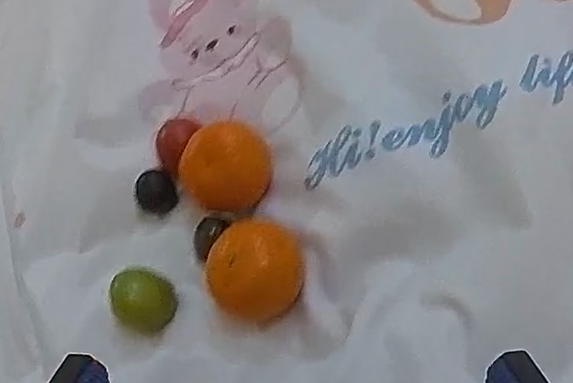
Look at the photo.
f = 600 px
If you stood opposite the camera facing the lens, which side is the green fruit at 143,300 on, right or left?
right
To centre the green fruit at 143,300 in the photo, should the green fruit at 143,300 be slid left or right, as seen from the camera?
right
